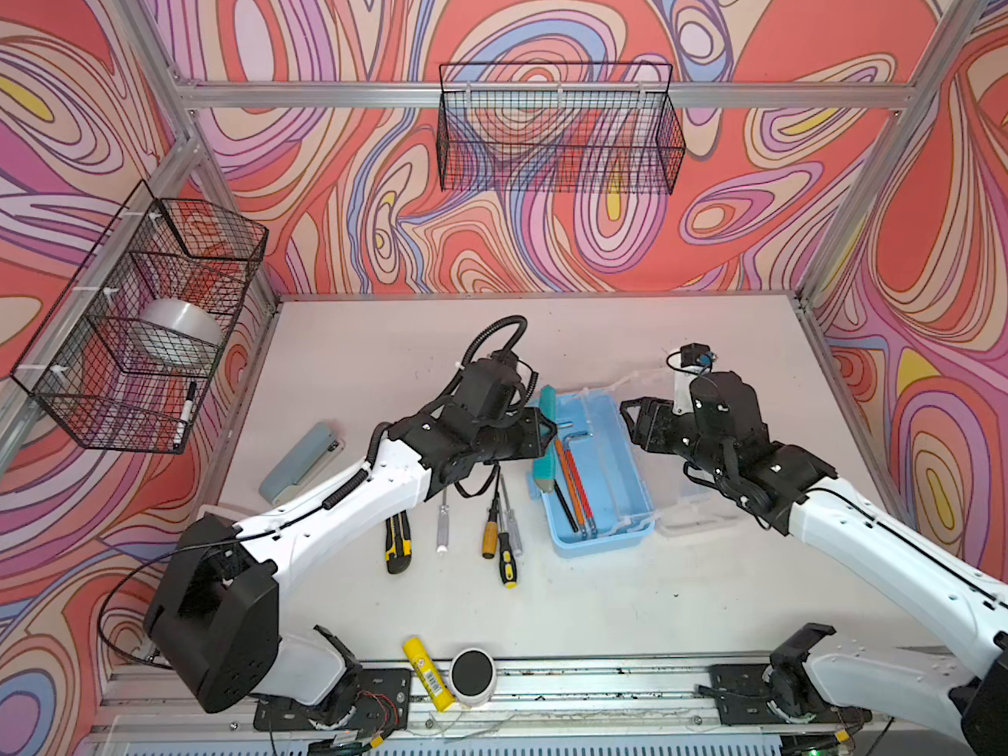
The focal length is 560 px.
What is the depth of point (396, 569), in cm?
85.3
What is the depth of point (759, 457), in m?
0.622
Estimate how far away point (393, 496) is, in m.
0.542
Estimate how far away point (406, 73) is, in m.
0.923
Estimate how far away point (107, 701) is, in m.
0.754
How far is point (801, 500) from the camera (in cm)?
54.4
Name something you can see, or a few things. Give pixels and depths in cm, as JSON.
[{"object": "yellow glue stick", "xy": [436, 681], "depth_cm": 74.2}, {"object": "black white tape roll", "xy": [473, 671], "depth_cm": 72.3}, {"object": "grey duct tape roll", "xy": [185, 316], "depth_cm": 75.1}, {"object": "yellow black screwdriver", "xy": [508, 562], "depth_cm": 85.1}, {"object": "aluminium mounting rail", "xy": [505, 724], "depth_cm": 73.7}]
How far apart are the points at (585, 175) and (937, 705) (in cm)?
90.1
